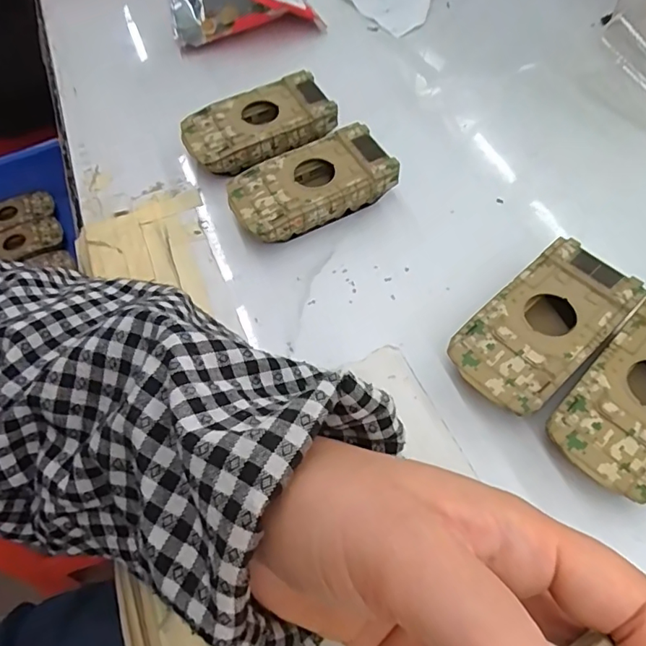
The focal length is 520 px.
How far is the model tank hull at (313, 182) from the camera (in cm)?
31.6
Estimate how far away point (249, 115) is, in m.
0.330
